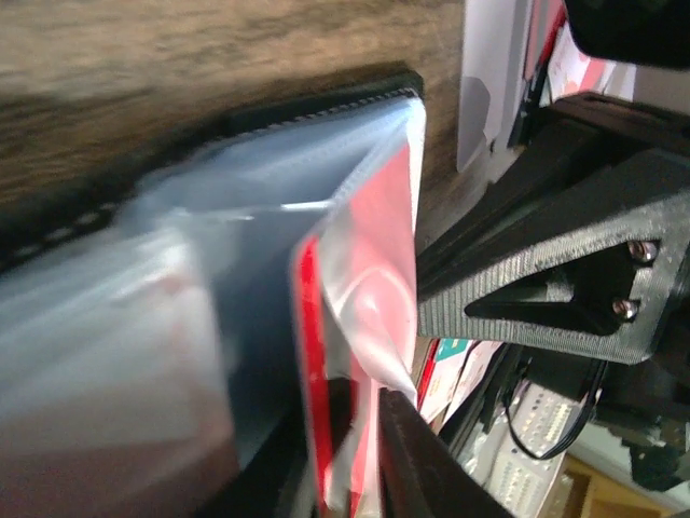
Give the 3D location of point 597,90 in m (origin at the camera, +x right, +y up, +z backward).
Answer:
(0.160, 0.111, -0.269)

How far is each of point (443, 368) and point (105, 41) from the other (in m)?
0.197

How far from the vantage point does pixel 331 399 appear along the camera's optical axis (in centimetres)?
8.4

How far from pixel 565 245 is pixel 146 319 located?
99mm

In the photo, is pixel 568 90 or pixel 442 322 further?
pixel 568 90

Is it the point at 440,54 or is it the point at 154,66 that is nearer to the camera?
the point at 154,66

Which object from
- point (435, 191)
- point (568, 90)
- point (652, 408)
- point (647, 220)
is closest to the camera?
point (647, 220)

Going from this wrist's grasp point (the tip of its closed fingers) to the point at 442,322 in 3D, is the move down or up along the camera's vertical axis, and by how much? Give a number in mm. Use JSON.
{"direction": "up", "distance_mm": 17}

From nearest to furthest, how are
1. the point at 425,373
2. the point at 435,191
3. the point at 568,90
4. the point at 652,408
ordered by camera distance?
the point at 435,191 < the point at 425,373 < the point at 568,90 < the point at 652,408

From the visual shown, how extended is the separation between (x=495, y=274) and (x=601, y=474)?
394.2 cm

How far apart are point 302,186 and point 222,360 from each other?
3.4cm

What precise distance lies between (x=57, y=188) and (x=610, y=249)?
13.3cm

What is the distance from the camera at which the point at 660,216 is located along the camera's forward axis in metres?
0.104

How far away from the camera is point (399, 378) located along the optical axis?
100 millimetres

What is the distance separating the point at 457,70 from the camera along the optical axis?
0.120 metres

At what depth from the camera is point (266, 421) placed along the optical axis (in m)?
0.087

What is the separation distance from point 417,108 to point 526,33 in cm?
8.9

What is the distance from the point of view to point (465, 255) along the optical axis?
121 millimetres

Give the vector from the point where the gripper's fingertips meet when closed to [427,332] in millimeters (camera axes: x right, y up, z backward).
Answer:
(22, 14, -29)

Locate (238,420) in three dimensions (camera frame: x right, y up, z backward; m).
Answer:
(-0.021, -0.030, -0.081)

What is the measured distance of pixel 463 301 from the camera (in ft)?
0.390

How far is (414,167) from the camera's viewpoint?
10.6 cm

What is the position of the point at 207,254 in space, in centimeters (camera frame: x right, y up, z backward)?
(-2.2, 0.1, -6.5)

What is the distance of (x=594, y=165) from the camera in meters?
0.132

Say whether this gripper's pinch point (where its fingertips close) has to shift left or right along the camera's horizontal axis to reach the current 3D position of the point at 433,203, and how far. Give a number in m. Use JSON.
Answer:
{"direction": "right", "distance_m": 0.027}

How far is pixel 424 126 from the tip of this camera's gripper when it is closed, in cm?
7.2

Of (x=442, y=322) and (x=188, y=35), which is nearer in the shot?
(x=188, y=35)
